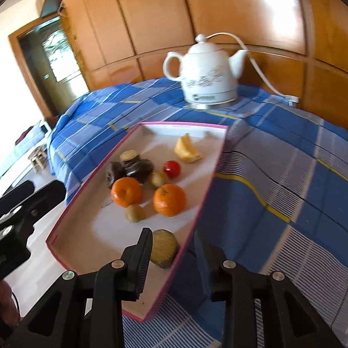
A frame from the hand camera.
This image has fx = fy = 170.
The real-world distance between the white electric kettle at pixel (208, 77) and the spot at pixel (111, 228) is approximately 36.7 cm.
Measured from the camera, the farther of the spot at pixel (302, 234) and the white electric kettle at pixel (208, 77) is the white electric kettle at pixel (208, 77).
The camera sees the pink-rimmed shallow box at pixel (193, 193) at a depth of 22.3 cm.
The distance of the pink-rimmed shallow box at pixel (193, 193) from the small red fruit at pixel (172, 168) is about 4.7 cm.
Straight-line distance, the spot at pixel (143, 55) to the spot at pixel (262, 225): 86.4 cm.
